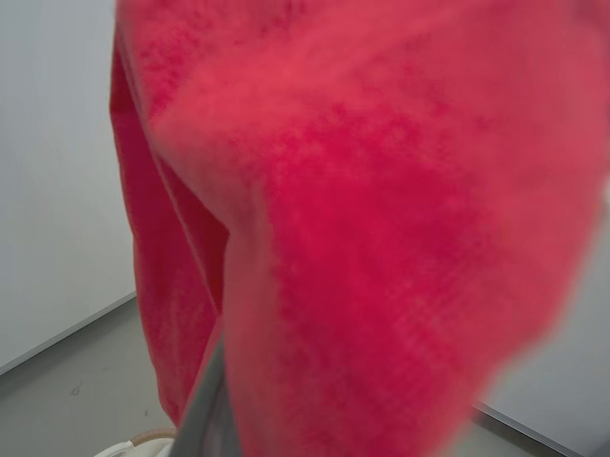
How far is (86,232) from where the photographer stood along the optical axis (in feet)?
1.797

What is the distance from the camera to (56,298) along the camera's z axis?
540 mm

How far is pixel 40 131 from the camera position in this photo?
1.379ft

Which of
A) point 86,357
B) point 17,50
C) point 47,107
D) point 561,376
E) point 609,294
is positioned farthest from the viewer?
point 86,357

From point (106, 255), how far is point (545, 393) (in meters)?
0.866

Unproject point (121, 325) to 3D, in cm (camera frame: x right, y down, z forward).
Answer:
(-44.5, 23.9, 70.8)

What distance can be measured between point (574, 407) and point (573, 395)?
0.028 metres

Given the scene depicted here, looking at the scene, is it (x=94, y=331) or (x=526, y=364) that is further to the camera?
(x=94, y=331)

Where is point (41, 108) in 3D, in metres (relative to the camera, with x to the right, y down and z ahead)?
(-0.391, -0.180, 0.410)

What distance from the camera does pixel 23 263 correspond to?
1.519 feet

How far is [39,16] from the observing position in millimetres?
367

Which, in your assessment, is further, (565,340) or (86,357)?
(86,357)

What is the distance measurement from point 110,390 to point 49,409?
109mm

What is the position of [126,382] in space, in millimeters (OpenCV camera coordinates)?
(-367, 319, 596)

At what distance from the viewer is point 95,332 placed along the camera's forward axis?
67.7 cm

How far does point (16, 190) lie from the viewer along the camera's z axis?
419mm

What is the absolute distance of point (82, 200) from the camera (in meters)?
0.519

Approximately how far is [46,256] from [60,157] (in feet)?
0.597

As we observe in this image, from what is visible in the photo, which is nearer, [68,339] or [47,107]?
[47,107]

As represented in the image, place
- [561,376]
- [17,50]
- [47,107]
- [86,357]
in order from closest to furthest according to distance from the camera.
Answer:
[17,50]
[47,107]
[561,376]
[86,357]

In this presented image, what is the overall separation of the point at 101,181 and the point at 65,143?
9.6 cm

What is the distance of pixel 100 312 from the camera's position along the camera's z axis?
2.123 ft

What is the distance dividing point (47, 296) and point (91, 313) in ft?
0.389
